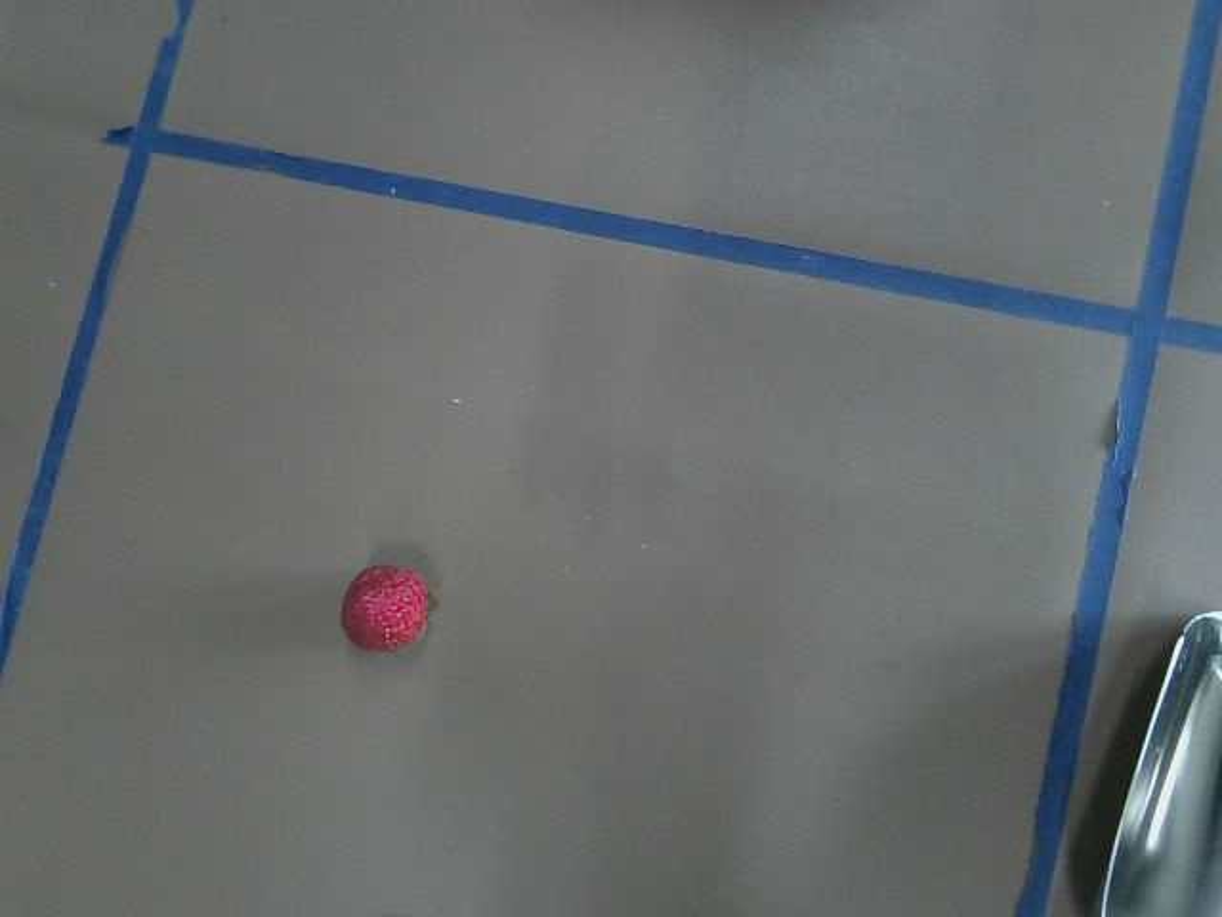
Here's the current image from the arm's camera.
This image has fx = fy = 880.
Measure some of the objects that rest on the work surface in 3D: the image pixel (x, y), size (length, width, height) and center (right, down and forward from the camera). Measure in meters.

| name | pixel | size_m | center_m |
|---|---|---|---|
| red strawberry | [384, 608] | [0.029, 0.025, 0.029] | [-0.079, 0.053, 0.322] |

